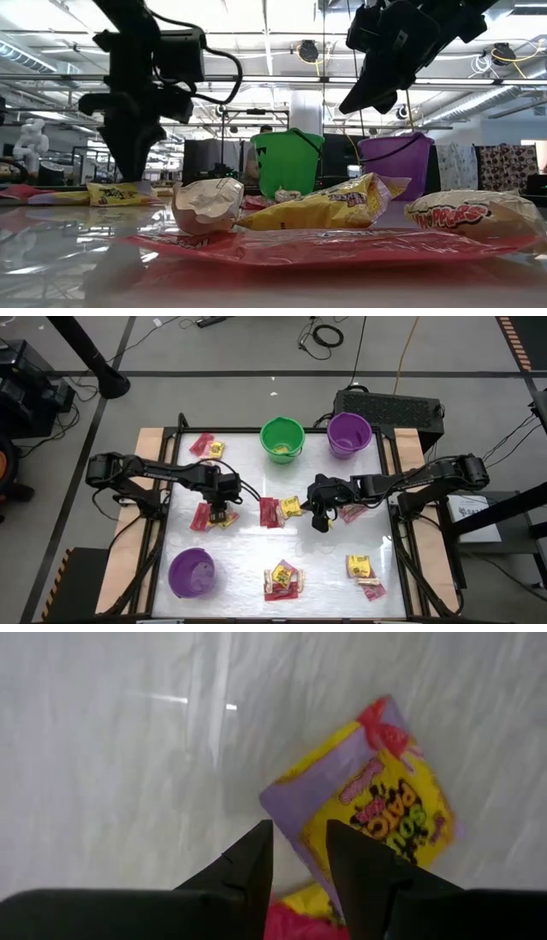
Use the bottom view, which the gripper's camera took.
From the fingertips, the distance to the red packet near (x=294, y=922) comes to 5.3 cm.
